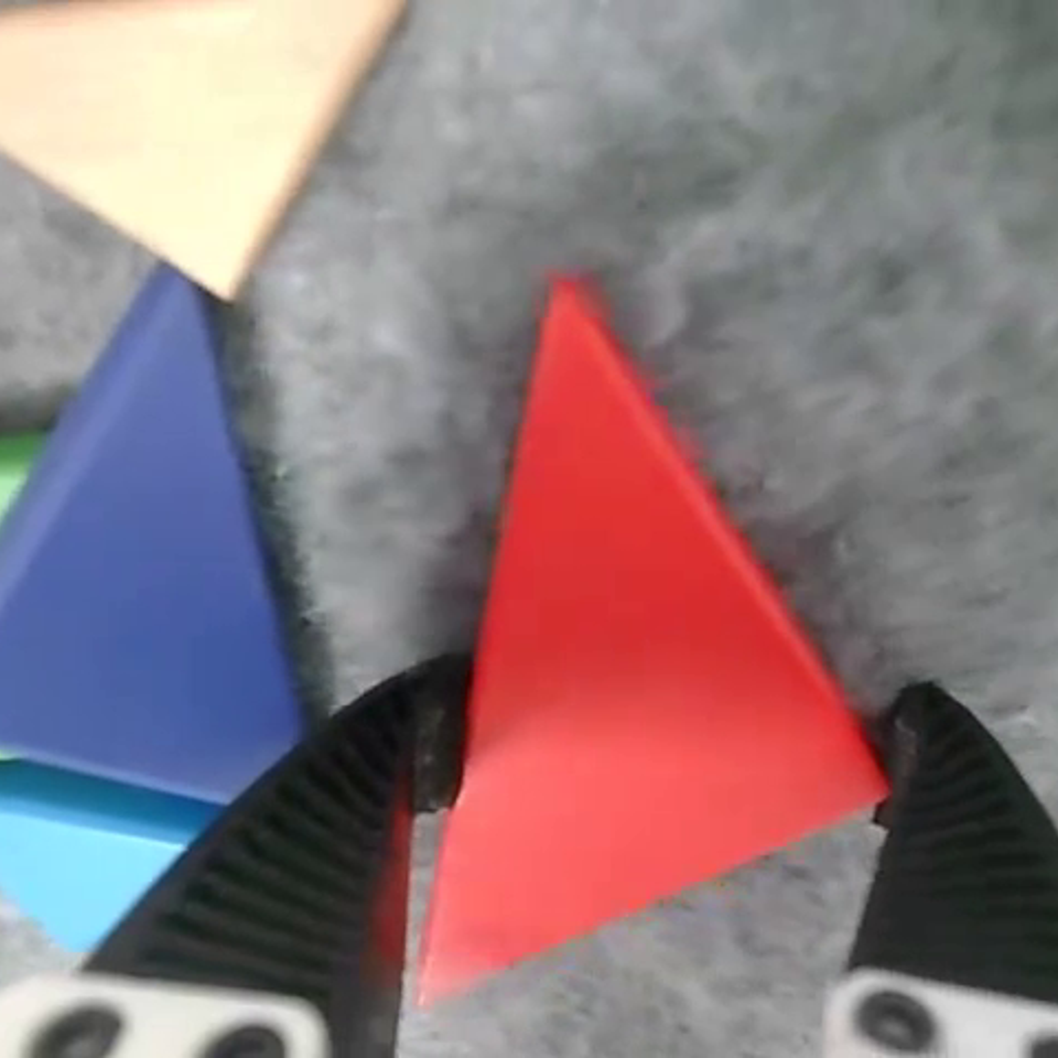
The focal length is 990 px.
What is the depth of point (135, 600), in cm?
10.2
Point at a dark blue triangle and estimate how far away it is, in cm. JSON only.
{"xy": [124, 574], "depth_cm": 10.0}
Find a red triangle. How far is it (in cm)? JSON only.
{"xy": [627, 682], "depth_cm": 11.3}
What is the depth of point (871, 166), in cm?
8.9
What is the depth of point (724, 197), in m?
0.091
